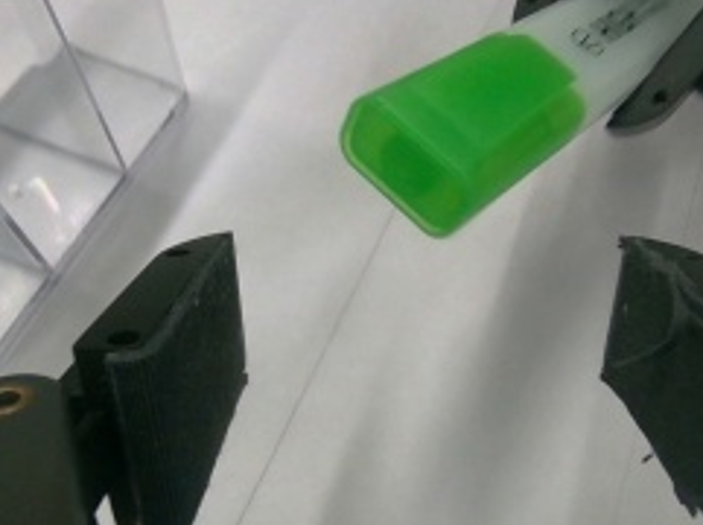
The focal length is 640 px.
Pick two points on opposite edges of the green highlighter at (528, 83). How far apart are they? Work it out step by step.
True size ≈ 2.2 cm
Edge pixels: (491, 36), (569, 137)
Apparent size = √((569 - 491)² + (137 - 36)²) = 128 px
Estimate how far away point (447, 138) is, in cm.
9.9
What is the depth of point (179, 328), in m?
0.09
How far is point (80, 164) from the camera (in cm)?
20.8
